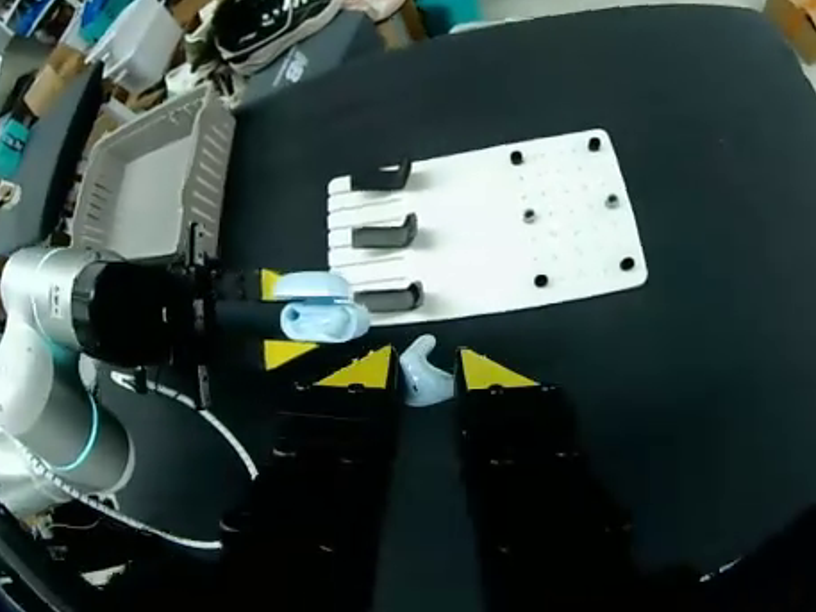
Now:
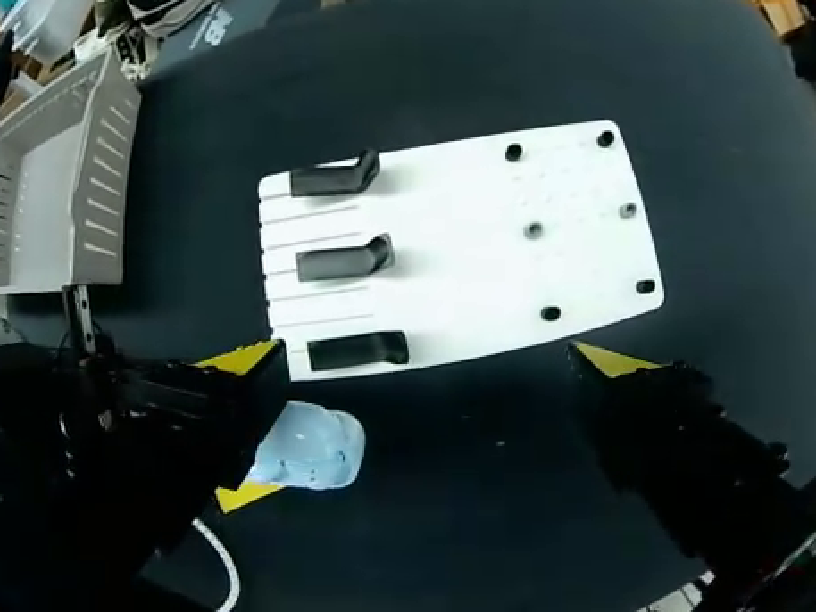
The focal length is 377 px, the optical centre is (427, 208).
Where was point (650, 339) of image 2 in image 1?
[630, 308]
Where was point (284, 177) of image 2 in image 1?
[347, 179]
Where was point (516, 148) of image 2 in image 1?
[518, 155]
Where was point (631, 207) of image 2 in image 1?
[613, 199]
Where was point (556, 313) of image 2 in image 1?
[544, 280]
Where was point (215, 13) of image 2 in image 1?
[293, 55]
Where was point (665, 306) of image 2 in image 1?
[647, 281]
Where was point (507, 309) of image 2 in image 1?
[506, 274]
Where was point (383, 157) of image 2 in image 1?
[416, 164]
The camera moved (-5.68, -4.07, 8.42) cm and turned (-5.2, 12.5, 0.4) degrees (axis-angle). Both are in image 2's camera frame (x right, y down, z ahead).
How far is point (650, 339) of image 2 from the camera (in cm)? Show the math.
Same point in image 1: (630, 308)
Lens distortion: too large to triangulate
Depth by eye ≈ 24.6 cm
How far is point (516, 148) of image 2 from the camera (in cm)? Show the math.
Same point in image 1: (518, 155)
Lens distortion: small
Corrected for the turn = (518, 155) rotated by (5.2, -12.5, -0.4) degrees = (434, 121)
Disparity in x = 434 − 516 = -82 px
Pixels from centre = 434 − 427 = 7 px
Depth = (focal length × move right − pixels from centre × move ahead) ÷ disparity = (377 × (-5.68) − 7 × 8.42) ÷ (-82) = (-2141.36 − 58.94) ÷ (-82) = -2200.3 ÷ (-82) = 26.8 cm
